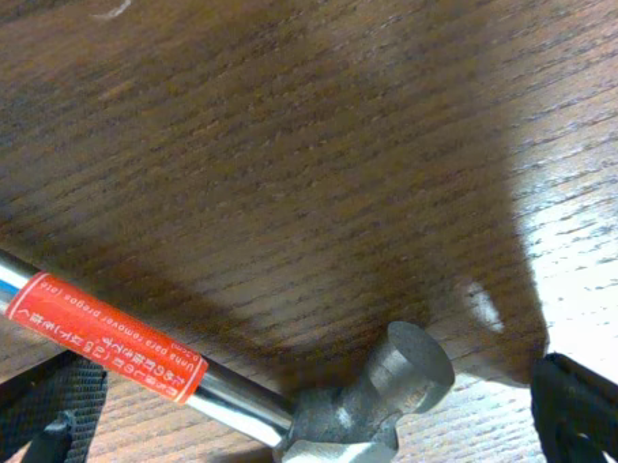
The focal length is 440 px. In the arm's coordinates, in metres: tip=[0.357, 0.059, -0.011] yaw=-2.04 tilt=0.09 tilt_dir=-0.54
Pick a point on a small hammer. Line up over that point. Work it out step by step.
Small hammer: at (332, 428)
Spot straight below the gripper: (315, 375)
Offset right in the picture ≈ 0.003 m
Offset up in the picture ≈ -0.004 m
Picture right, in the arm's axes = (cos(yaw), sin(yaw)) = (cos(-2.04), sin(-2.04)) = (-0.452, -0.892)
Picture up, in the arm's axes = (-sin(yaw), cos(yaw)) = (0.892, -0.452)
Move = offset right · picture right + offset up · picture up = 0.003 · (-0.452, -0.892) + (-0.004) · (0.892, -0.452) = (-0.005, -0.001) m
Goal = tip + move = (0.357, 0.059) + (-0.005, -0.001) = (0.352, 0.058) m
Distance to move = √((-0.005)² + (-0.001)²) = 0.005 m
Already lined up (within 0.02 m)? 0.005 < 0.02, so yes
